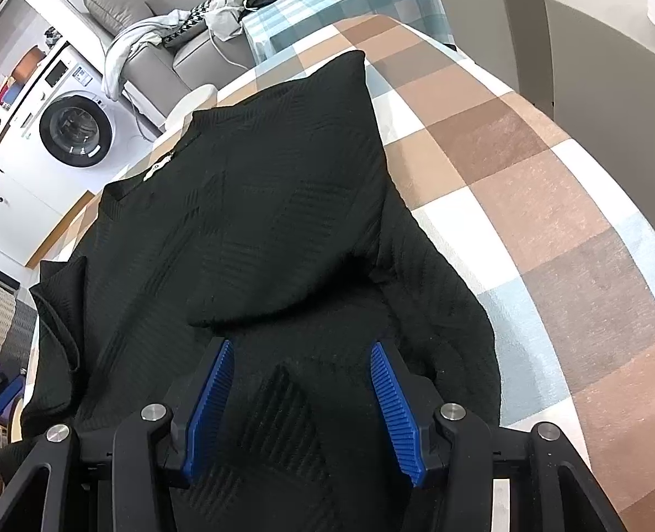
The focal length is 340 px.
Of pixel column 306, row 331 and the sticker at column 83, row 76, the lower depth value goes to pixel column 306, row 331.
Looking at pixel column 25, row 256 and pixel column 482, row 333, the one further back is pixel column 25, row 256.
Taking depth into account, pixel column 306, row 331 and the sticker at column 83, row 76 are 2.210 m apart.
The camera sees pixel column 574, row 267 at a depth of 0.146 m.
